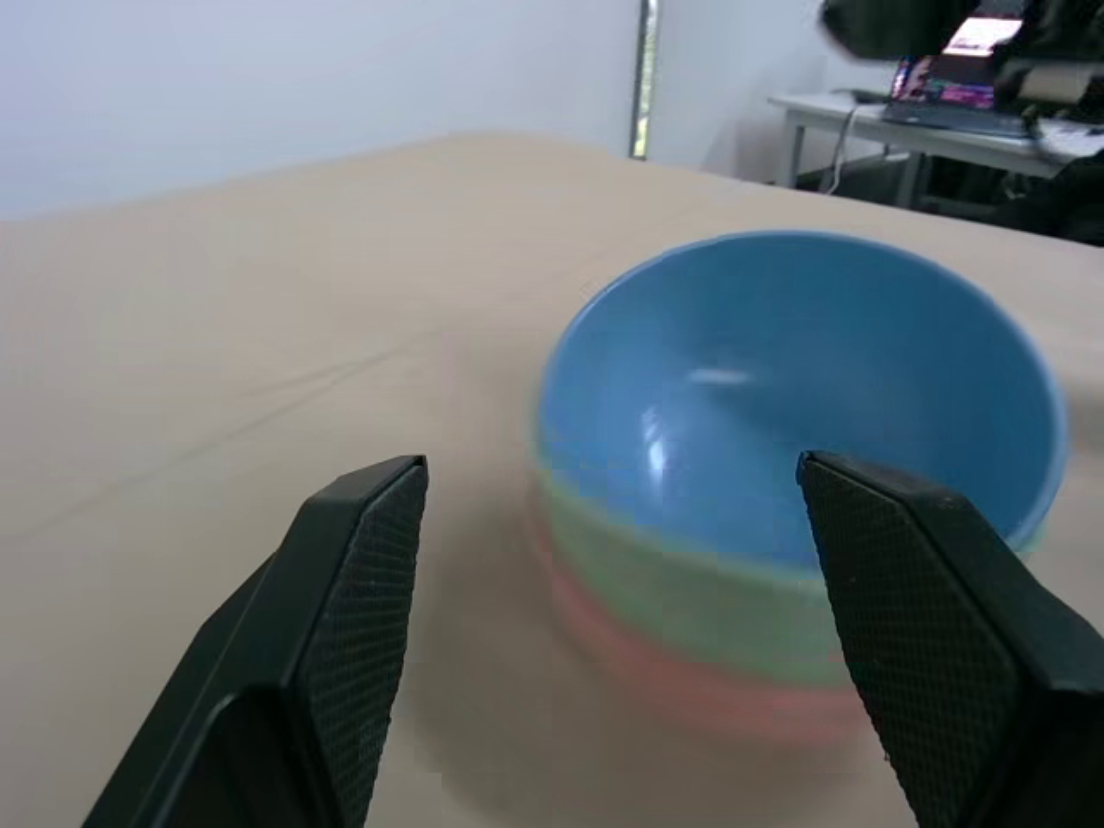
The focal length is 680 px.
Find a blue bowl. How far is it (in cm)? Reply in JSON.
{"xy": [673, 363], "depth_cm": 23.2}
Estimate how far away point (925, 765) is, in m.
0.07
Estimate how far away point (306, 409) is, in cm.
31.8
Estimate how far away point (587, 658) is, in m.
0.19
